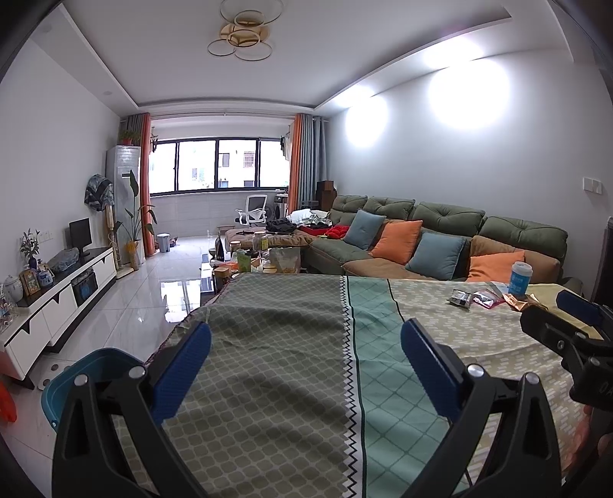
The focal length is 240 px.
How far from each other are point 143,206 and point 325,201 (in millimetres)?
2768

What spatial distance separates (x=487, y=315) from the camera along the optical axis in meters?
0.32

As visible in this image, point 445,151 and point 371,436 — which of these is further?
point 445,151

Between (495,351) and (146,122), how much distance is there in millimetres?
4215

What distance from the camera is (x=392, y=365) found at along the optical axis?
0.782 feet

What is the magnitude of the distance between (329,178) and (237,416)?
12.939ft

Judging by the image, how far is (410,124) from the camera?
2.09 meters

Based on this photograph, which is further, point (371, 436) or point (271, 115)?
point (271, 115)

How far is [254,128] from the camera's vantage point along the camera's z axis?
171.67 inches

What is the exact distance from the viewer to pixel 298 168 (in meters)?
3.68

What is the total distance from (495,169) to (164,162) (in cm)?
530.2

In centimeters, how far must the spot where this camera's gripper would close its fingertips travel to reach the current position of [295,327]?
18.3

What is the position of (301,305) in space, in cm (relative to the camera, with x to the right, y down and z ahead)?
(-1.0, 7.9, 35.8)

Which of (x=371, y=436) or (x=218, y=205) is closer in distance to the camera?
(x=371, y=436)

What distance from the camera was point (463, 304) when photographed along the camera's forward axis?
35.9cm

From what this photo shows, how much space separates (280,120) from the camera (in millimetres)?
3813

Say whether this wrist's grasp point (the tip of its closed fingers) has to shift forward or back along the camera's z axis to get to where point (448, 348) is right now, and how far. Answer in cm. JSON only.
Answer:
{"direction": "back", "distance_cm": 5.6}

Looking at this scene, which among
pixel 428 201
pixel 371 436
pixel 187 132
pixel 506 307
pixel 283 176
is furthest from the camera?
pixel 283 176

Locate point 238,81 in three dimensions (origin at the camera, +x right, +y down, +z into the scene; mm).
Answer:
(-871, -2174, 2281)

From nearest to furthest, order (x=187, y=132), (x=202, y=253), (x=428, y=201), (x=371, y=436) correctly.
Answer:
1. (x=371, y=436)
2. (x=428, y=201)
3. (x=202, y=253)
4. (x=187, y=132)

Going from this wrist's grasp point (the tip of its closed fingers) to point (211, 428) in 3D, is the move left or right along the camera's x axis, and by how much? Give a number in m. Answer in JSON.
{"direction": "left", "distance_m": 0.078}

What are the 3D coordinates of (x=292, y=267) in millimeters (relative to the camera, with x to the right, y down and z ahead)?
(-81, 70, 1249)

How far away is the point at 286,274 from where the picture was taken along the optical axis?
1.588ft

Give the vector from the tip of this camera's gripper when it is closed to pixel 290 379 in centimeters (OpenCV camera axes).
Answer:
(-1.7, 8.9, 8.0)

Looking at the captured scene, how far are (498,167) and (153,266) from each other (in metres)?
3.91

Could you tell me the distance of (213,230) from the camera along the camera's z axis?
14.765 ft

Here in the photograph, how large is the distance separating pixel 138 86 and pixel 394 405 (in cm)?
346.5
